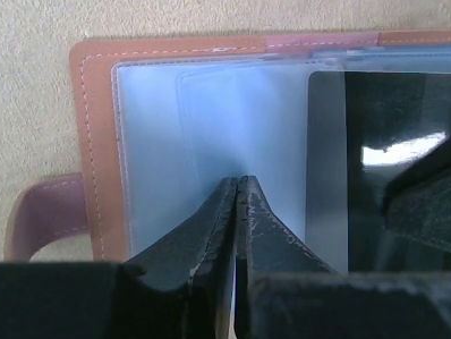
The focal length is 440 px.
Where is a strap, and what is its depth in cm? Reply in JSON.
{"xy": [48, 214], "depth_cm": 13.7}
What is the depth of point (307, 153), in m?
0.156
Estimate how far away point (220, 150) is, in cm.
14.7
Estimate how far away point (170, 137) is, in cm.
14.1
